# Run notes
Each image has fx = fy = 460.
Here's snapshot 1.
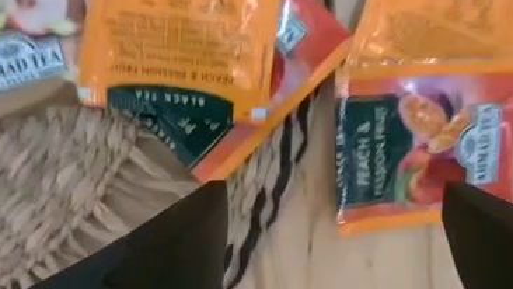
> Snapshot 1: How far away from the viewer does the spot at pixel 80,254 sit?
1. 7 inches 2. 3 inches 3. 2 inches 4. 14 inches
1
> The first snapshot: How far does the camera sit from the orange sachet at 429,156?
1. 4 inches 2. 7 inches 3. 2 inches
2
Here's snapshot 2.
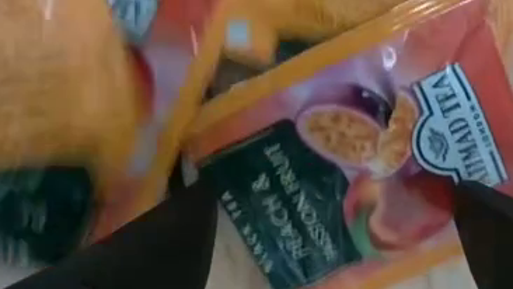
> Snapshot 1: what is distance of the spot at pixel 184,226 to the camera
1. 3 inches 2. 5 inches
1
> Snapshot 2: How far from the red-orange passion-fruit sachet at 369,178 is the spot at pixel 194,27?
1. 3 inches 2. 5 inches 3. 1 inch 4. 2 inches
4
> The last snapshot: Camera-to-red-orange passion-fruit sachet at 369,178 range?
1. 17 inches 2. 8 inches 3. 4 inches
3
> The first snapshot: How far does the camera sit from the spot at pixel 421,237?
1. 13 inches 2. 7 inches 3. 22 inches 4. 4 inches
2
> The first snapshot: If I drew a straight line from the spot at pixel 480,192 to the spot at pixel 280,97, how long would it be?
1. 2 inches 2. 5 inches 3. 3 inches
3
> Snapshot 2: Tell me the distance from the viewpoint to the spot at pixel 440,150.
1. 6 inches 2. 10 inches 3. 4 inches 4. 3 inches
3
